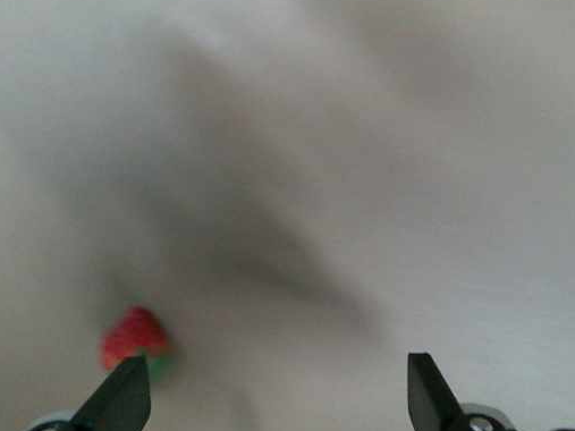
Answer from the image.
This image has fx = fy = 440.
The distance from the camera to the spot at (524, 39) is 21.8 cm.
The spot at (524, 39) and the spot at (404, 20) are 6.3 cm apart.
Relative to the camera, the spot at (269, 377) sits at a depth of 21.7 cm.
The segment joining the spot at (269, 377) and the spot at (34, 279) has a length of 13.4 cm.
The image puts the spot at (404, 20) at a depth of 22.8 cm.
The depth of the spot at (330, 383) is 21.3 cm.
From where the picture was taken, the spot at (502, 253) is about 20.9 cm away.
